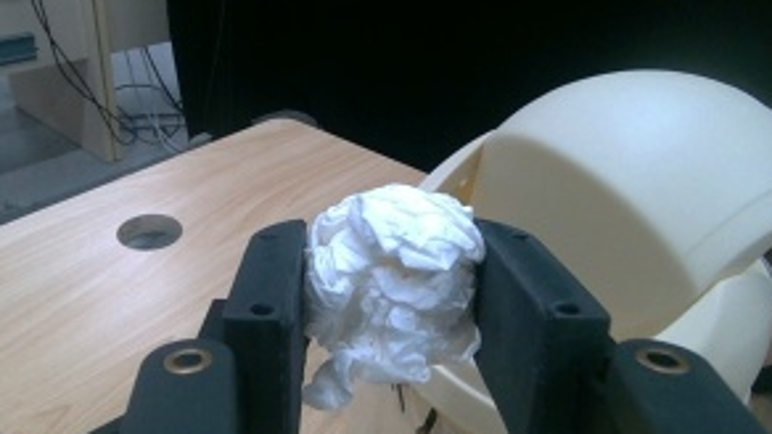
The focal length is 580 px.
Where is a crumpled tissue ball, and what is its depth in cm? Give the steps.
Location: (395, 279)
Endpoints: (390, 382), (397, 183)
Size in pixels = sqrt((397 - 390)^2 + (382 - 183)^2) = 199 px
True size ≈ 3.4 cm
Depth = focal length * true size / size in pixels = 580 * 3.4 / 199 = 9.9 cm
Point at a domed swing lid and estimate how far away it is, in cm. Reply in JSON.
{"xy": [643, 191], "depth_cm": 16.1}
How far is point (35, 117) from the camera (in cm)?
193.8
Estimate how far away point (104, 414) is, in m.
0.31
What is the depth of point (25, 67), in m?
1.41
